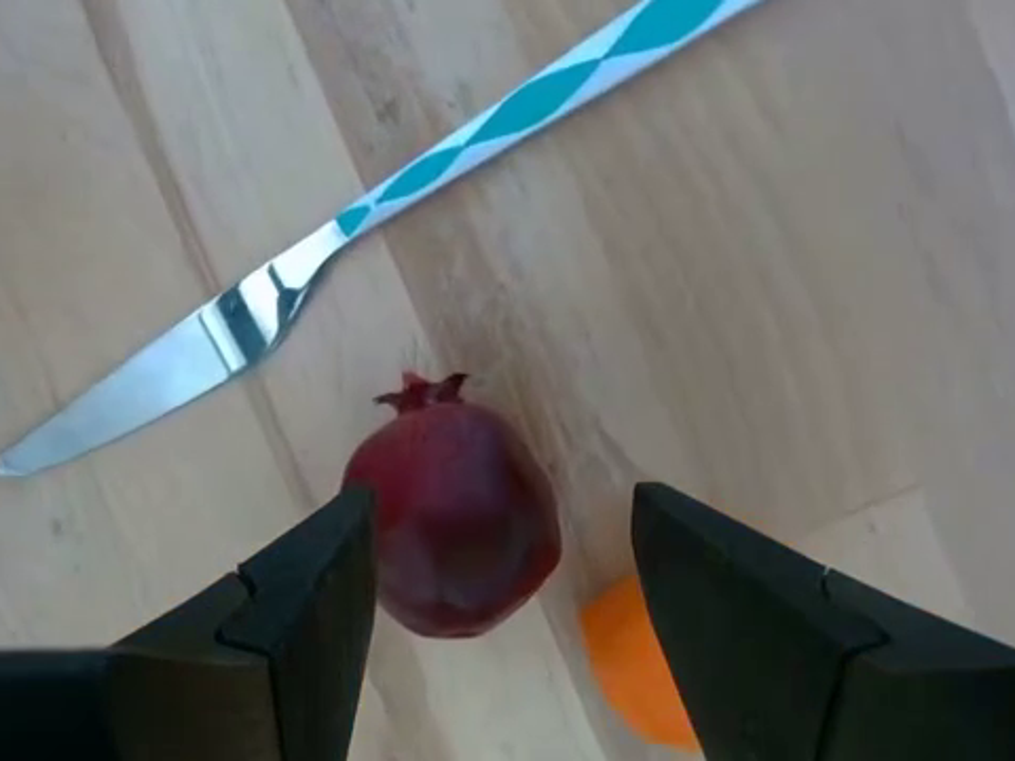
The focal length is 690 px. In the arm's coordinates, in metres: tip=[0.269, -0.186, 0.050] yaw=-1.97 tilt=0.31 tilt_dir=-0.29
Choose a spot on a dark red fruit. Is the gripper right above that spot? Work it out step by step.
Dark red fruit: at (455, 527)
Going straight down, the gripper lands at: (496, 486)
Offset right in the picture: about -0.007 m
Offset up in the picture: about -0.007 m
Picture right, in the arm's axes = (cos(yaw), sin(yaw)) = (cos(-1.97), sin(-1.97)) = (-0.389, -0.921)
Picture up, in the arm's axes = (-sin(yaw), cos(yaw)) = (0.921, -0.389)
Move = offset right * picture right + offset up * picture up = -0.007 * (-0.389, -0.921) + (-0.007) * (0.921, -0.389) = (-0.004, 0.009) m
Goal = tip + move = (0.269, -0.186) + (-0.004, 0.009) = (0.265, -0.177) m
Distance to move = sqrt((-0.004)^2 + 0.009^2) = 0.010 m
Lined up (within 0.02 m)? 0.010 < 0.02, so yes
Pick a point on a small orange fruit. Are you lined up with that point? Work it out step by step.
Small orange fruit: at (635, 666)
Going straight down, the gripper lands at: (496, 486)
Offset right in the picture: about 0.031 m
Offset up in the picture: about -0.043 m
Picture right, in the arm's axes = (cos(yaw), sin(yaw)) = (cos(-1.97), sin(-1.97)) = (-0.389, -0.921)
Picture up, in the arm's axes = (-sin(yaw), cos(yaw)) = (0.921, -0.389)
Move = offset right * picture right + offset up * picture up = 0.031 * (-0.389, -0.921) + (-0.043) * (0.921, -0.389) = (-0.052, -0.012) m
Goal = tip + move = (0.269, -0.186) + (-0.052, -0.012) = (0.217, -0.198) m
Distance to move = sqrt((-0.052)^2 + (-0.012)^2) = 0.053 m
Lined up (within 0.02 m)? 0.053 >= 0.02, so no
